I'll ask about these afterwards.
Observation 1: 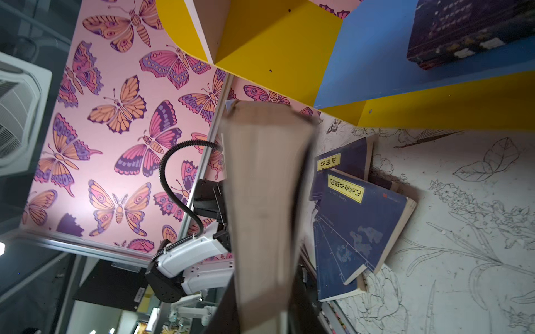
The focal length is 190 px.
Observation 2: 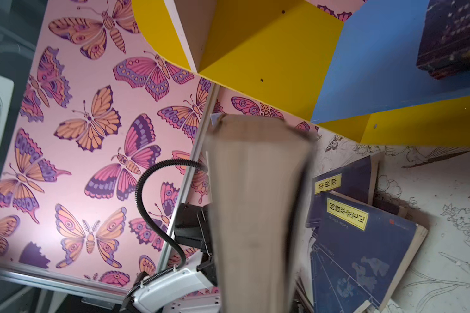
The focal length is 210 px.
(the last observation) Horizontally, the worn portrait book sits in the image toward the right.
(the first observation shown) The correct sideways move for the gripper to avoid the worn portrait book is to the left.
